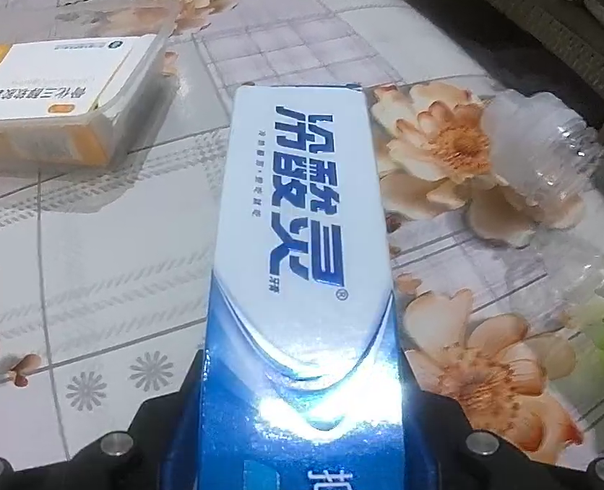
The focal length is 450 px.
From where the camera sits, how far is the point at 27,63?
7.41 inches

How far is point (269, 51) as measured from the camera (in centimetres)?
25.1

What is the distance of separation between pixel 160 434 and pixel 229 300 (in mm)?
39

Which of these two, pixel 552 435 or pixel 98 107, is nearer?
pixel 552 435

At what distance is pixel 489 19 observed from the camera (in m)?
1.09

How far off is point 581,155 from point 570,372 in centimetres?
8.2

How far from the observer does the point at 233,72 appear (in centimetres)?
23.7

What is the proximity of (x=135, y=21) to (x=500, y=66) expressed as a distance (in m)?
1.04

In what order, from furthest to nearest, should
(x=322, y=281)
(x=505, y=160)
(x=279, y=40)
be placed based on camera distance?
1. (x=279, y=40)
2. (x=505, y=160)
3. (x=322, y=281)

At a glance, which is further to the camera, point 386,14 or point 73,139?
point 386,14

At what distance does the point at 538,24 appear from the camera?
621 millimetres

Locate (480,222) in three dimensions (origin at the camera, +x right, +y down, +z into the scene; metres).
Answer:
(0.076, -0.010, 0.180)

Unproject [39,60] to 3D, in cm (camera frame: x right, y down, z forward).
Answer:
(-13.8, -9.7, 18.9)

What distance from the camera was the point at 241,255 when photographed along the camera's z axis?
0.12 meters

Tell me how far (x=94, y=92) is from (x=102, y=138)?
0.075 feet

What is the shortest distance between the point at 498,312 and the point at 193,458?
12.2 centimetres

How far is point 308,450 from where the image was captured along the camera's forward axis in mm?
89

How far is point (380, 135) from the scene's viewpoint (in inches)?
8.24

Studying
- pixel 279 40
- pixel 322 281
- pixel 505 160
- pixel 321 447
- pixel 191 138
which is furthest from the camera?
pixel 279 40

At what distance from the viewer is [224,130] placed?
0.21m

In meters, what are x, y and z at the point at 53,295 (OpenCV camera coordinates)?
(-0.097, 0.019, 0.153)

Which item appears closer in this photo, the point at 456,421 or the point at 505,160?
the point at 456,421

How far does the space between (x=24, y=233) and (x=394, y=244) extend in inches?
6.29
